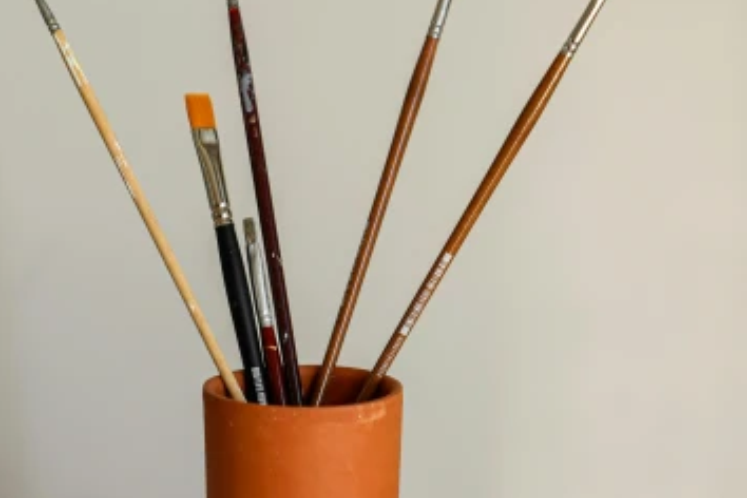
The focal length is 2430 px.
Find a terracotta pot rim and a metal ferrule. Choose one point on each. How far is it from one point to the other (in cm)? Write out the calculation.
Terracotta pot rim: pixel (311, 412), depth ≈ 84.5 cm
Metal ferrule: pixel (260, 281), depth ≈ 90.1 cm
Difference in the image plane ≈ 5.0 cm
Depth difference = 90.1 - 84.5 = 5.6 cm
Total distance = sqrt(difference in the image plane^2 + depth difference^2) = sqrt(5.0^2 + 5.6^2) = 7.5 cm
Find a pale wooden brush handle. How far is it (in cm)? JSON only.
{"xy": [146, 216], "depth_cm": 87.3}
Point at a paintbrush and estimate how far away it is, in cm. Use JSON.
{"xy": [258, 174], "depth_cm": 88.5}
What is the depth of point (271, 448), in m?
0.844
